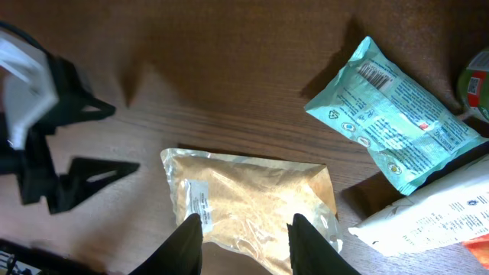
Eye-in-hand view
Needed: the hand-frame displacement taking the fingertips to the teal pouch seen at (374, 105). Answer in metres. Return JSON. Use signs: + is right and up and forward.
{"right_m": 0.108, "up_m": 0.010, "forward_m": 0.125}
does the tool need to go right to center on the white printed label seen at (197, 186)
Return JSON.
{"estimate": false}
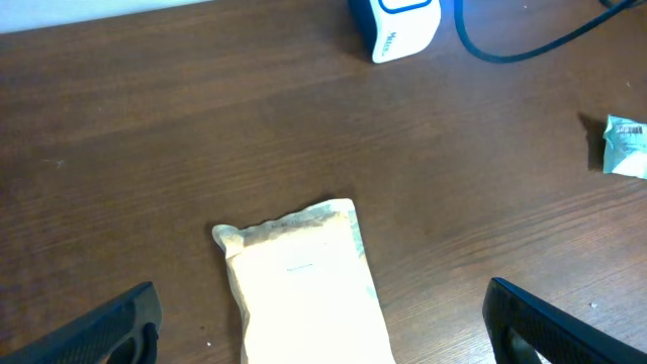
does the tool need to go right to center on the packet seen at (297, 266)
Return JSON.
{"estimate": false}
